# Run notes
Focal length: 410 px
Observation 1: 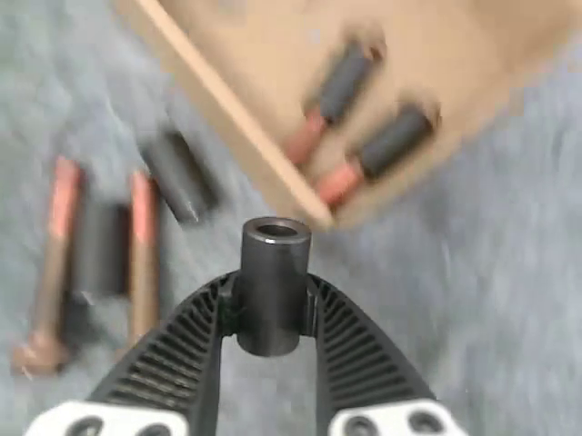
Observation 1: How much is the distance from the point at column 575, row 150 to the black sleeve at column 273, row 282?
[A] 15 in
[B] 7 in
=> B
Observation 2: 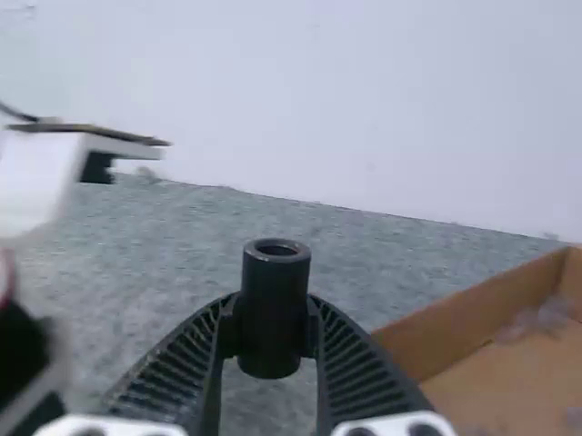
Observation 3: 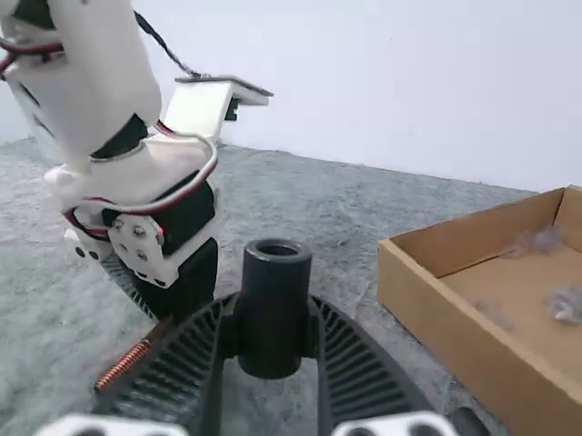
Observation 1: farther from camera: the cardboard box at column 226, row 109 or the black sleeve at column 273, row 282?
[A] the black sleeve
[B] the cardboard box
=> B
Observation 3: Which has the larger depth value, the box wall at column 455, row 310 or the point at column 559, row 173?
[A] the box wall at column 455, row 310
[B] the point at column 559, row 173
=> B
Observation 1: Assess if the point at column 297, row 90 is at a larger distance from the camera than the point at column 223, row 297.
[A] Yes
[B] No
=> A
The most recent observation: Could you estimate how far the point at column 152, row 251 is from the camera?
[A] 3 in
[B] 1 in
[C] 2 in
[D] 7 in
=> D
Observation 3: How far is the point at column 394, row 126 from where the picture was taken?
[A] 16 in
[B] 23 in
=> A
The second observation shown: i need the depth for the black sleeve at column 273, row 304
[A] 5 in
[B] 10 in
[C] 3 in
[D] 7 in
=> A
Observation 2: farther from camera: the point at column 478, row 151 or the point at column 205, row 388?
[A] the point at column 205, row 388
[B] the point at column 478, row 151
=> B
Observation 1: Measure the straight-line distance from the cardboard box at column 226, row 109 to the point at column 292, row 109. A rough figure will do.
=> 2 in
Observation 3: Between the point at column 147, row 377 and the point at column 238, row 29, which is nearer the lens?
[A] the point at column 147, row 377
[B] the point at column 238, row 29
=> A
